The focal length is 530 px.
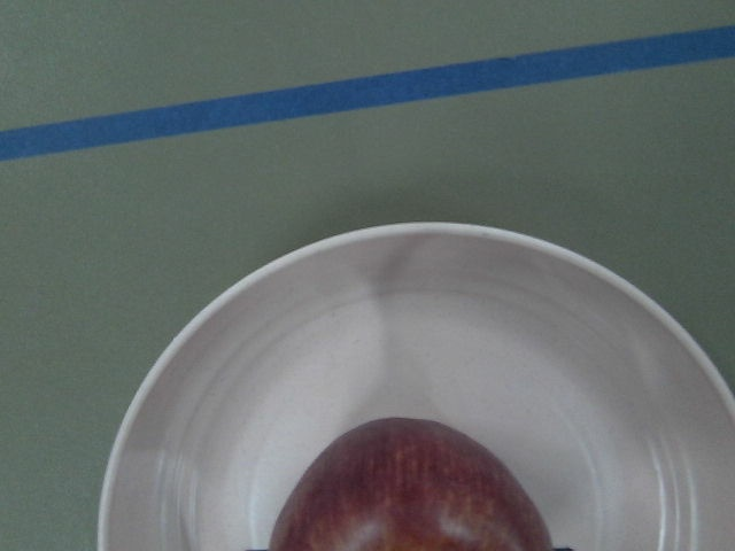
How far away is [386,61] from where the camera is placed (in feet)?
0.569

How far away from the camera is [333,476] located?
12.6 centimetres

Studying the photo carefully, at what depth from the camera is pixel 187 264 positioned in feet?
0.593

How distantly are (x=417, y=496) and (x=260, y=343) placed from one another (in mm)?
72

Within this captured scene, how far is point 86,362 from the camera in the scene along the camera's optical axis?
0.184 meters

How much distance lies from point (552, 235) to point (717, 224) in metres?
0.053

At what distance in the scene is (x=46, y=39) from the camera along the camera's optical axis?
17.8 cm

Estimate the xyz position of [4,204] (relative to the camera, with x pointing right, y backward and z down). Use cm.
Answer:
(-12.5, -18.2, -2.5)

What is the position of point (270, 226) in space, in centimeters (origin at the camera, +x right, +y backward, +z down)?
(-3.3, -17.9, -1.7)

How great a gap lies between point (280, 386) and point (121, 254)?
71 mm

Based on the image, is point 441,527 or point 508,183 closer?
point 441,527

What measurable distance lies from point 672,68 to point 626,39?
0.017m

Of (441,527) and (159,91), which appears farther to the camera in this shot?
(159,91)

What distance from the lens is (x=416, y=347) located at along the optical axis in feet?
0.563

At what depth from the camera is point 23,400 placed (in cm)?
18.6

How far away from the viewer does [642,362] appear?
15.8 cm

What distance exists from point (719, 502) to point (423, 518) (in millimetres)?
107

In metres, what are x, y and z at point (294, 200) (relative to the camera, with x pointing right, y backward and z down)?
(-0.024, -0.178, -0.026)

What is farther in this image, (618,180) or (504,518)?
(618,180)

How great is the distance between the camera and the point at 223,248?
0.590 ft

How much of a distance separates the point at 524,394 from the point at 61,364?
0.157 metres
